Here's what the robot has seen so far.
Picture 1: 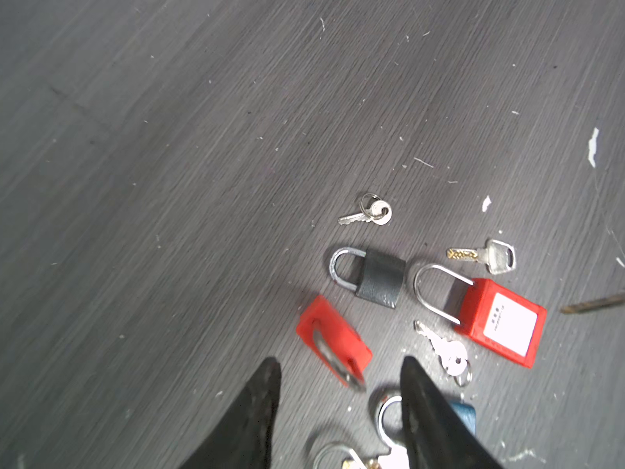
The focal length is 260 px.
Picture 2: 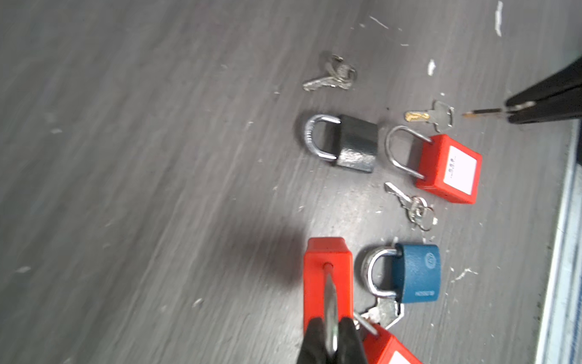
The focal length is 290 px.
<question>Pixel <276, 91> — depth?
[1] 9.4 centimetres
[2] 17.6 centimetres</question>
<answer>[2] 17.6 centimetres</answer>
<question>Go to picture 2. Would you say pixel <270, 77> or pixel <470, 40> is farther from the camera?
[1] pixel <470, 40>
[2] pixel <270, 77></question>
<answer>[1] pixel <470, 40></answer>
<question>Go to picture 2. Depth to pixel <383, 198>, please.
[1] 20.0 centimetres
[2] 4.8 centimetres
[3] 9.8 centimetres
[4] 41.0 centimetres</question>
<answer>[1] 20.0 centimetres</answer>
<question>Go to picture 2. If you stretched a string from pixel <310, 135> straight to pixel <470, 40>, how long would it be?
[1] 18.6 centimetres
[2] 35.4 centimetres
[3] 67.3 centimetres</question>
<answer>[1] 18.6 centimetres</answer>
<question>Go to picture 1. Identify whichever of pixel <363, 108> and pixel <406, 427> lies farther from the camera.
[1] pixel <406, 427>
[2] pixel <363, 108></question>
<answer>[2] pixel <363, 108></answer>
